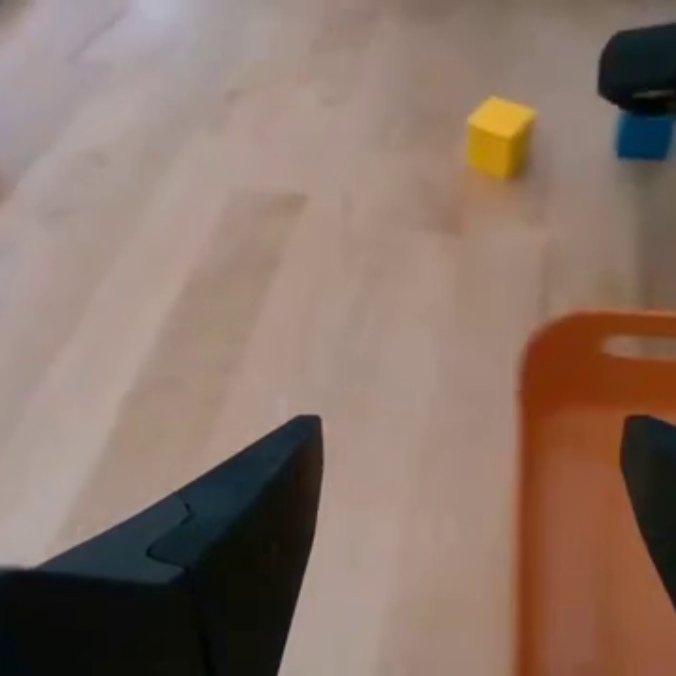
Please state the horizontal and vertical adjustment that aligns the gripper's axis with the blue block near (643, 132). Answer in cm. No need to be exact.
The gripper should go 13 cm right and 5 cm up.
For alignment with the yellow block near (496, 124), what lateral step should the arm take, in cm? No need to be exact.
Approximately 4 cm right.
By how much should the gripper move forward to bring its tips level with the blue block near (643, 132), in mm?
284 mm along the approach axis.
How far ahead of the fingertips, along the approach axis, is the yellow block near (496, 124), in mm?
Around 278 mm forward.
